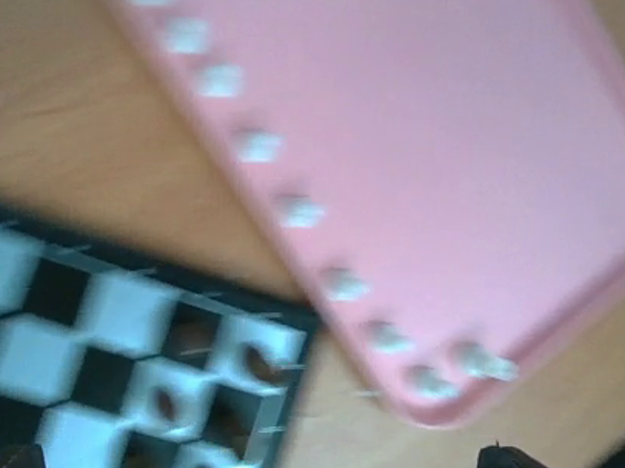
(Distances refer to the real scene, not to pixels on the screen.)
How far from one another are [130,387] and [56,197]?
0.314ft

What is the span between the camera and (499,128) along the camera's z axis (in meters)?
0.350

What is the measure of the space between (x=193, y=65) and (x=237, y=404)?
0.547ft

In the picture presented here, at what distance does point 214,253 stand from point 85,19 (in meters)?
0.129

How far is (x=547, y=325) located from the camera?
1.152 feet

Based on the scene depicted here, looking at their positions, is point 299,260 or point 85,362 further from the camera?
point 299,260

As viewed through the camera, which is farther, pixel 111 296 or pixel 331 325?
pixel 331 325

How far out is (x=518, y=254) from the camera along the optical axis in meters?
0.349

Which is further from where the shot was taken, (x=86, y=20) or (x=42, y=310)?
(x=86, y=20)

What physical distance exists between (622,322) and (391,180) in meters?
0.170

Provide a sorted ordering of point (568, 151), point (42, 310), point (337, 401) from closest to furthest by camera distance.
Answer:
1. point (42, 310)
2. point (337, 401)
3. point (568, 151)

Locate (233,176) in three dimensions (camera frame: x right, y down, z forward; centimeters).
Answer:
(-4.0, -2.9, 30.3)

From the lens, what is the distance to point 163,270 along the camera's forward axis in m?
0.276

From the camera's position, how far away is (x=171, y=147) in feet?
0.968

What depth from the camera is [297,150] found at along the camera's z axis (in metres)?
0.313

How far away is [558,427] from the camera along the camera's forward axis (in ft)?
1.164

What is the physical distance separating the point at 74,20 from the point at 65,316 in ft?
0.463

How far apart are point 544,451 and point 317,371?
146 millimetres

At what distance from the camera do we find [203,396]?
27.7 cm

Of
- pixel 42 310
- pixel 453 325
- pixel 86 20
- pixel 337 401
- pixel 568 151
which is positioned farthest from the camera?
pixel 568 151

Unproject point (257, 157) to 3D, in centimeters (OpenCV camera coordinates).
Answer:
(-2.8, -3.8, 30.3)

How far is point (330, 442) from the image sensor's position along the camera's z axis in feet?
1.022

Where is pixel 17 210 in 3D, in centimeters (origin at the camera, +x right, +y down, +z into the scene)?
(-13.1, -1.1, 25.7)
